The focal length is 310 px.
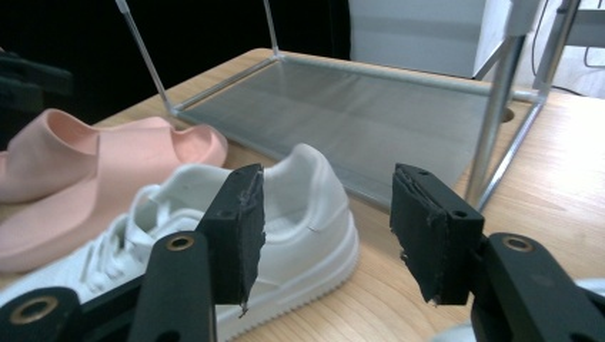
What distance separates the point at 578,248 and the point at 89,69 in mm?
1227

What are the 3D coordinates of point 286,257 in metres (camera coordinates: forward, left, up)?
(0.195, 0.010, -0.055)

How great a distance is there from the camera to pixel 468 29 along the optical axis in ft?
4.999

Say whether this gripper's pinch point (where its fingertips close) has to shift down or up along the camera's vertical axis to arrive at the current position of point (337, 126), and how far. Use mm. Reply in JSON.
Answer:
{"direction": "up", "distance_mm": 66}

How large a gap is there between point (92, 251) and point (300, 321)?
153 millimetres

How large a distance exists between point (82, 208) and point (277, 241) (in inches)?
9.91

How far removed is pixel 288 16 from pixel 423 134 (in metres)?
1.330

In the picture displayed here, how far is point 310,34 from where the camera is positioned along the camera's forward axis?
160.0 centimetres

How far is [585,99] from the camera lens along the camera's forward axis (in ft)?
1.234

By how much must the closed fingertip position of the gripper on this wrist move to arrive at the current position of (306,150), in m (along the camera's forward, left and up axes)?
(0.106, 0.006, 0.021)

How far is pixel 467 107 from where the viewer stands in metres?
0.397

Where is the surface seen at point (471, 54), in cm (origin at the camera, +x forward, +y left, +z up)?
(158.1, -87.0, 59.5)

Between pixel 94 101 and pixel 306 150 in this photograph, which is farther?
pixel 94 101

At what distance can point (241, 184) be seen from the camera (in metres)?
0.089

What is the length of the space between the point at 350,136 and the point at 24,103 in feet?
1.066

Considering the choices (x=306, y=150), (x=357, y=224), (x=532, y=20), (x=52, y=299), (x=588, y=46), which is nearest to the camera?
(x=52, y=299)

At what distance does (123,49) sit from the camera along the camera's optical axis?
1045mm

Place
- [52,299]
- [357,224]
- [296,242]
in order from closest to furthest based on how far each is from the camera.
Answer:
[52,299], [296,242], [357,224]

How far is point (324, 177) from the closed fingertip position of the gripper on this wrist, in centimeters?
9.1

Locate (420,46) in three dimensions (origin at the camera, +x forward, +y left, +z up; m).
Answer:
(1.718, -0.658, 0.693)

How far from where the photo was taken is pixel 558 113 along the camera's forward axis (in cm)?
36.3

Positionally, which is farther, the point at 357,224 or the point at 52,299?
the point at 357,224

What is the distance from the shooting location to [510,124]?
36.0 centimetres

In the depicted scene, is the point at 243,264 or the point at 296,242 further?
the point at 296,242

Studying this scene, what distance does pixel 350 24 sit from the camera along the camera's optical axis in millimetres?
1916

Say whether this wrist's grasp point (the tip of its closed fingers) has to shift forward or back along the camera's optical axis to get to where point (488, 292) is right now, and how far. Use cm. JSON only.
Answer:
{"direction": "back", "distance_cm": 4.6}

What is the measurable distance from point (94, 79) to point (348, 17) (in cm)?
143.7
